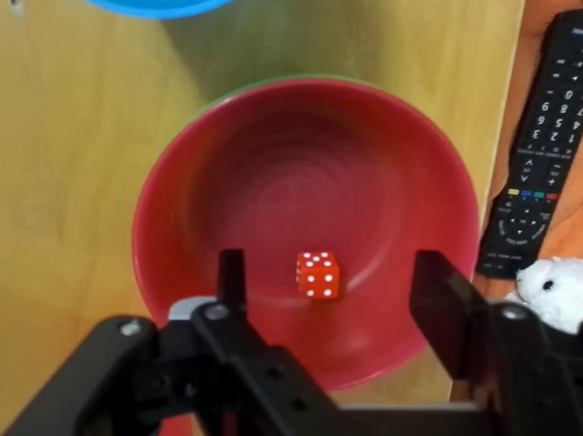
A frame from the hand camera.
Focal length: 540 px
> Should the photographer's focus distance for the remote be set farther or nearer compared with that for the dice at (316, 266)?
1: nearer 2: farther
2
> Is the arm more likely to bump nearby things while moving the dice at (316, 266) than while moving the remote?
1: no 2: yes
1
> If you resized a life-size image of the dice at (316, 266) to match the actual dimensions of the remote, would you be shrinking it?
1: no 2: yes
1
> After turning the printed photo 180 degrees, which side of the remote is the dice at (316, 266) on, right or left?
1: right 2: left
1
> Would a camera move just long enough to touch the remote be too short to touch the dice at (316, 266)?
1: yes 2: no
2
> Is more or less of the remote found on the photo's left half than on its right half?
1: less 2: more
1
